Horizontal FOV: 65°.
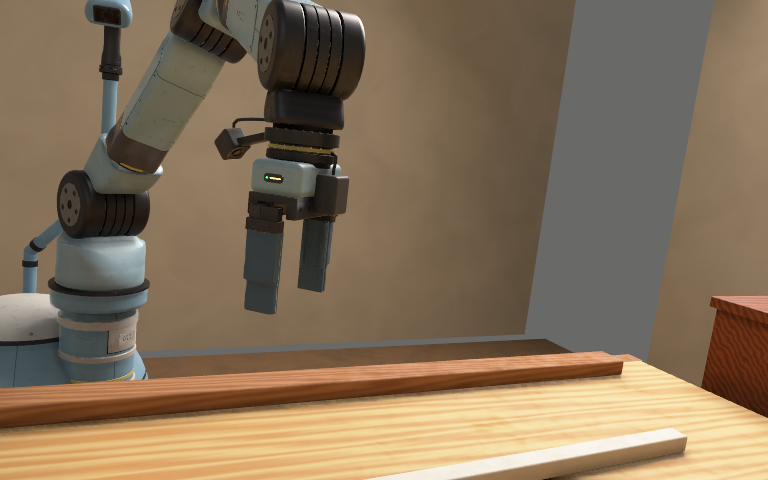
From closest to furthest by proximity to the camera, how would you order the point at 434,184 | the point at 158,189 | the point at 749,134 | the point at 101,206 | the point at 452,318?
the point at 101,206 < the point at 749,134 < the point at 158,189 < the point at 434,184 < the point at 452,318

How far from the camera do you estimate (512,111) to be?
3828 millimetres

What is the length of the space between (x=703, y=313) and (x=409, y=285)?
161.2cm

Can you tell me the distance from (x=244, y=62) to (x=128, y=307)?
215.3cm

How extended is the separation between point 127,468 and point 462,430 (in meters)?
0.451

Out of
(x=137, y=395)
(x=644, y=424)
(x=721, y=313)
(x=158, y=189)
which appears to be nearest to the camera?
(x=137, y=395)

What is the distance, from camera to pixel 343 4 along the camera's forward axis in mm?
3234

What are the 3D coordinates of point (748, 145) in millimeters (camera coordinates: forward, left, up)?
(2711, -1632, 423)

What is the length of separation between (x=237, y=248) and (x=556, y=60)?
7.678 feet

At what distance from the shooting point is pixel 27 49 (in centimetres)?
266.4

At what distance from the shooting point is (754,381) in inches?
45.65

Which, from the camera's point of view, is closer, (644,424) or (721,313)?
(644,424)

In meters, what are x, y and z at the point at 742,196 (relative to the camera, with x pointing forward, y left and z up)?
(2.728, -1.615, 0.196)

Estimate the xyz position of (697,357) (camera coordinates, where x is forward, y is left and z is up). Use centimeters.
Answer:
(289.9, -150.1, -56.3)

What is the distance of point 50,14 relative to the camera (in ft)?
8.781

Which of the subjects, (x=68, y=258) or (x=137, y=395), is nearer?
(x=137, y=395)

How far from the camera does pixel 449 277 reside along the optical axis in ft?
12.651

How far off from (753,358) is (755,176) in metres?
1.850

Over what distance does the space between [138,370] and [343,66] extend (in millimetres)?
1080

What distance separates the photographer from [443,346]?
3.751 meters

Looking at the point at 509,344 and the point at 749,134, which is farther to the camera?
the point at 509,344

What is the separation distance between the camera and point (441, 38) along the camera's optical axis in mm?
3520

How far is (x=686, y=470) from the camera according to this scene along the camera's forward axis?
2.758 feet
